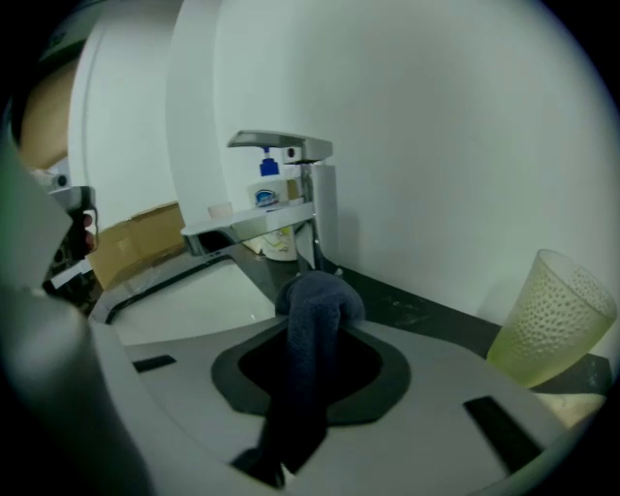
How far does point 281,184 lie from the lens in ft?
0.639

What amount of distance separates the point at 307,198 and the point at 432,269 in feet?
0.577

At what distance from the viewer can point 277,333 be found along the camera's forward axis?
0.075 m

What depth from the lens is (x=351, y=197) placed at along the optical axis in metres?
0.201

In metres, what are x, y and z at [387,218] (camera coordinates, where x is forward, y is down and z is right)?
(0.177, -0.034, 0.099)

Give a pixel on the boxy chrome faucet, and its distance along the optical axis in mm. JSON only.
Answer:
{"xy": [317, 208], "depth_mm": 142}

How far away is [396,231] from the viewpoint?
0.567ft

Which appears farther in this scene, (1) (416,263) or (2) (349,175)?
(2) (349,175)

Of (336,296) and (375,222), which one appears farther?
(375,222)

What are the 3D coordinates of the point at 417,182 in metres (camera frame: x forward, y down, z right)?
(0.135, -0.069, 0.118)

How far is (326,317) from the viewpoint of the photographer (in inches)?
3.12

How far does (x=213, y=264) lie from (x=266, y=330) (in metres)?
0.291

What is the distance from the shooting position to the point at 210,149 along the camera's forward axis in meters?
0.454

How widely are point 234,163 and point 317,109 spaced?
1.198ft

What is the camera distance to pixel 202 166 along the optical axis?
0.454 m

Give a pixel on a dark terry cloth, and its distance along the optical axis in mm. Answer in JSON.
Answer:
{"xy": [314, 301], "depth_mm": 83}

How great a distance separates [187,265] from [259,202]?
0.779ft

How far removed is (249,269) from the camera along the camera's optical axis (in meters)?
0.256
